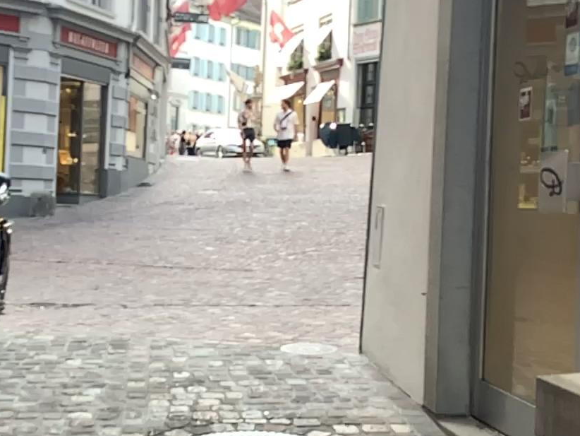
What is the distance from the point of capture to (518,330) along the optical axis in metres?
4.68

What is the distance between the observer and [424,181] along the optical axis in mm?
4856

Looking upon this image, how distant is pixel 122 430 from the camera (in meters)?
4.53

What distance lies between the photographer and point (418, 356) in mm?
4831

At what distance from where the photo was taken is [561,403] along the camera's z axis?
10.4 feet

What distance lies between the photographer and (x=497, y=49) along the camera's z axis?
15.2ft

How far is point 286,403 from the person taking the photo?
4988 millimetres

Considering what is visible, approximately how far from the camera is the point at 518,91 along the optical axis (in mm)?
4724
